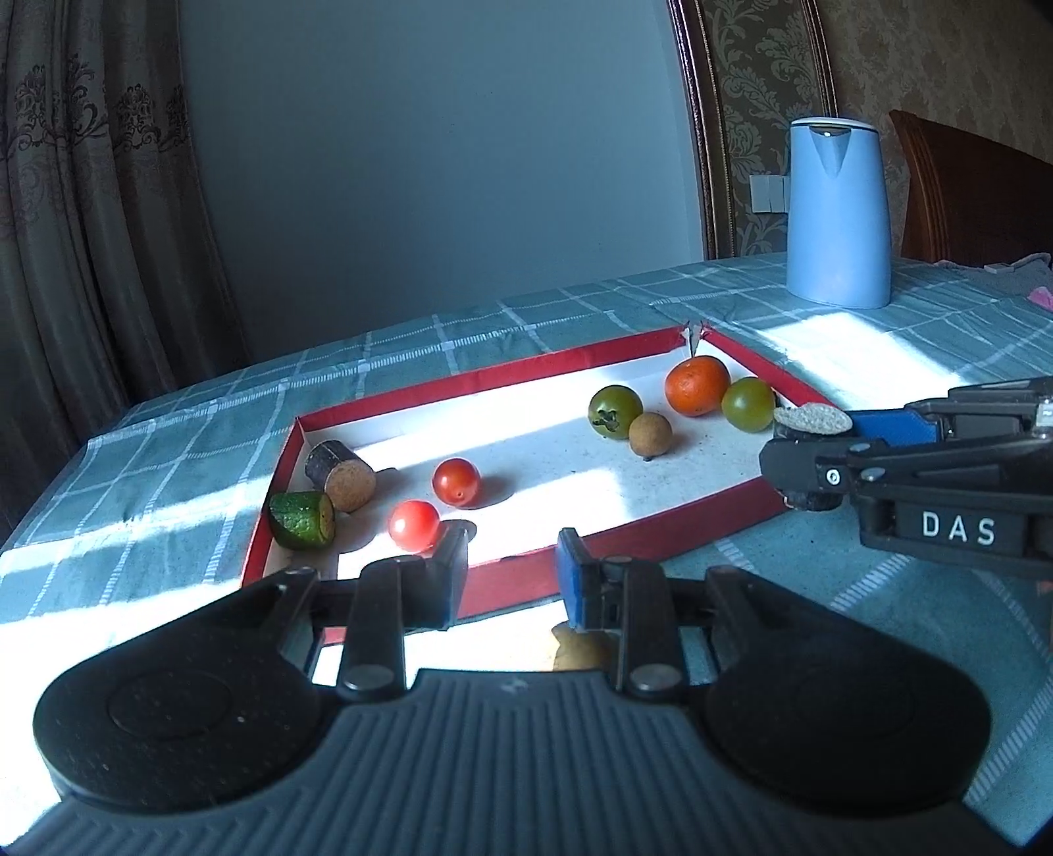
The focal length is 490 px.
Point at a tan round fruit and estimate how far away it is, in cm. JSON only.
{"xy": [649, 432], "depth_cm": 27.6}
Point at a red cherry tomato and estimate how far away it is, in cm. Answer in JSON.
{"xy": [455, 479], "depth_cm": 26.2}
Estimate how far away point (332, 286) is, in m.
1.187
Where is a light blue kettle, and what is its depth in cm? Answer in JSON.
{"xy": [839, 239], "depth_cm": 46.1}
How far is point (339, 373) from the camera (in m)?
0.500
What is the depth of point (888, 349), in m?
0.361
